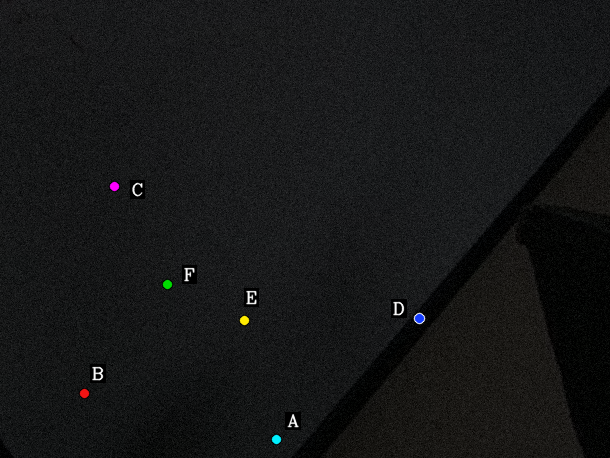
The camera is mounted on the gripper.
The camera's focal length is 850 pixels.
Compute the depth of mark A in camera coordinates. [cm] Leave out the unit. 15.4
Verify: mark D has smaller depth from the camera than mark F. no
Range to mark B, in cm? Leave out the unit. 12.8
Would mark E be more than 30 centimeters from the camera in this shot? no
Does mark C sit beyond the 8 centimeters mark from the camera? yes
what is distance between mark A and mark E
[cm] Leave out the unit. 2.3
